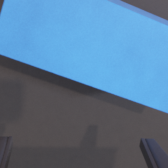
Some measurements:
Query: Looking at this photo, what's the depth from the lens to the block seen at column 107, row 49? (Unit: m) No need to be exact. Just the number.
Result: 0.14
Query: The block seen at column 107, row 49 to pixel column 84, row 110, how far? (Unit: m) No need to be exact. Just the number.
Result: 0.08
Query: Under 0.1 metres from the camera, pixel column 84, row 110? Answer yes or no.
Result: No
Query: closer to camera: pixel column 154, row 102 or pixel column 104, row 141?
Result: pixel column 154, row 102
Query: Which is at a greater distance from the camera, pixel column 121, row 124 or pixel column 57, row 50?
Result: pixel column 121, row 124
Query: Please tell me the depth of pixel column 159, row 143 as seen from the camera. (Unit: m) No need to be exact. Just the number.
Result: 0.24
